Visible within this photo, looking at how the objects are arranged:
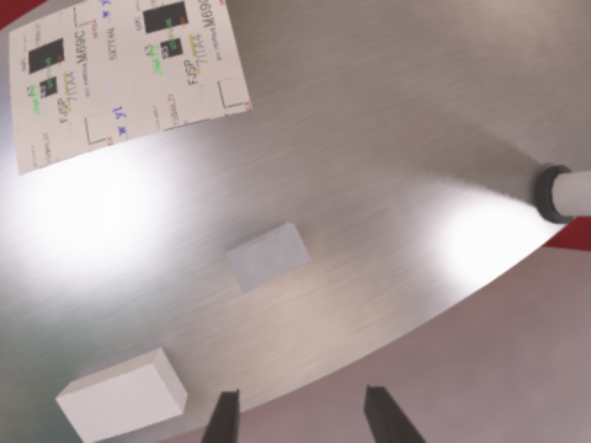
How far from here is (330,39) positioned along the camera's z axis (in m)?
0.412

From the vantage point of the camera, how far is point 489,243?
1.485ft

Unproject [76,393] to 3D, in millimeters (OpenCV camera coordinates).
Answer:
(-238, 192, 324)

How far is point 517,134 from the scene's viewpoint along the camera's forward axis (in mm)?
460

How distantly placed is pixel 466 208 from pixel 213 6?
1.335 ft

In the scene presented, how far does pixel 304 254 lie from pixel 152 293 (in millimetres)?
178

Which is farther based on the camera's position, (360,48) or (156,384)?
(360,48)

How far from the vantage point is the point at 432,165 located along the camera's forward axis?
436mm

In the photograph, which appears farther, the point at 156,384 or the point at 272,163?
the point at 272,163

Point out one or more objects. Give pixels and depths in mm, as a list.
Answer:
- block (267, 256): 355 mm
- box (123, 398): 333 mm

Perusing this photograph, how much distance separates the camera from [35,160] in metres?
0.357

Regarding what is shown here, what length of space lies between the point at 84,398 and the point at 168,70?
38.6 centimetres

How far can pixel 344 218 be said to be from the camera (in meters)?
0.418

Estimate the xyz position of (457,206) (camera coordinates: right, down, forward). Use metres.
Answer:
(0.209, -0.020, 0.443)

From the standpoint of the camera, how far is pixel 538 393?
22.72 inches

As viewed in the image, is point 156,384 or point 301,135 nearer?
point 156,384

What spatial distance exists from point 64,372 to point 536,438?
2.470ft

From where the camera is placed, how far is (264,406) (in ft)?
3.338
